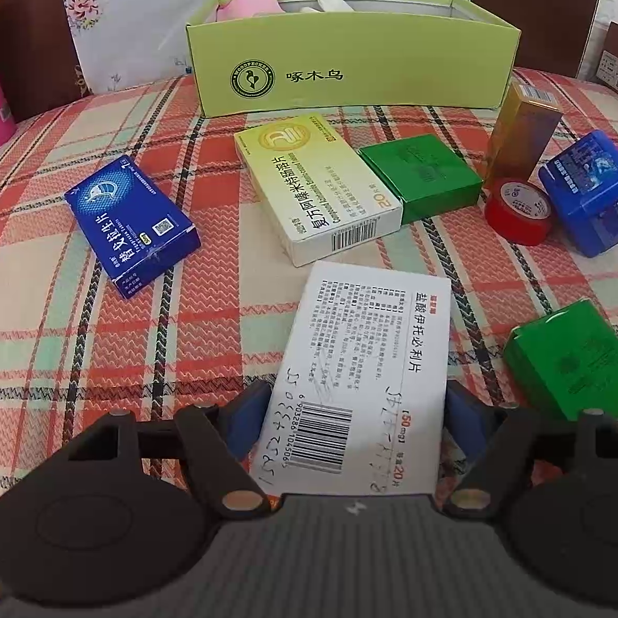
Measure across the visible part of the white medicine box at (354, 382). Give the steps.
Actual span ≈ 6.2 cm
Endpoints: (277, 376), (445, 391)
Apparent span = √((445 - 277)² + (391 - 376)²) = 169 px
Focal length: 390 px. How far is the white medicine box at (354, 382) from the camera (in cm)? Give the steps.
Distance from the camera = focal length × actual span / apparent span = 390 × 6.2 / 169 = 14.3 cm
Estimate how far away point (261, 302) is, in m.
0.188
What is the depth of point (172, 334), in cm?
17.4
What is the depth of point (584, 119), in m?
0.344
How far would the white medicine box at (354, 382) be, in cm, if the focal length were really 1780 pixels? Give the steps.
Distance from the camera = focal length × actual span / apparent span = 1780 × 6.2 / 169 = 65.3 cm
